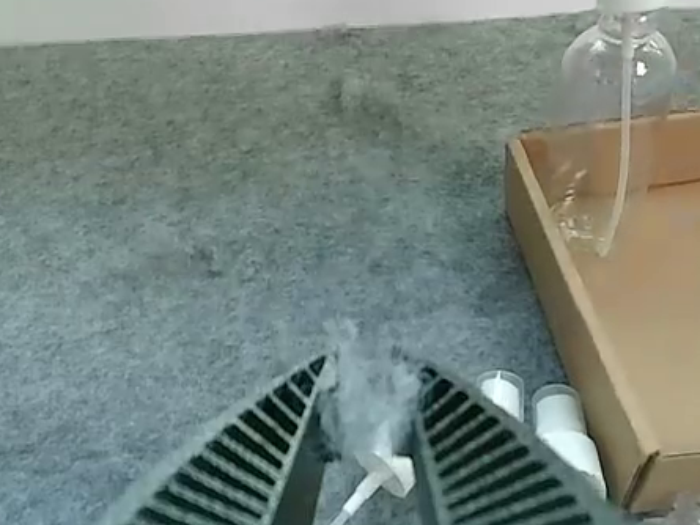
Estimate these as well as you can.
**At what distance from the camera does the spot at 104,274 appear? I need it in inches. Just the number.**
12.7

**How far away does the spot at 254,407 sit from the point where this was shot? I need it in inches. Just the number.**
4.4

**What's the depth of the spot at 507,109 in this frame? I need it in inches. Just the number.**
15.0

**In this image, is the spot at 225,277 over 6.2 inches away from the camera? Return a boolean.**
true

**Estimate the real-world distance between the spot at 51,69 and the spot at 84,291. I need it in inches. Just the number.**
7.5

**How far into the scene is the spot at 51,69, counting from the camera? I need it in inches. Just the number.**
17.3

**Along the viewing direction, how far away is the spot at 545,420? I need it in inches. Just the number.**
9.6

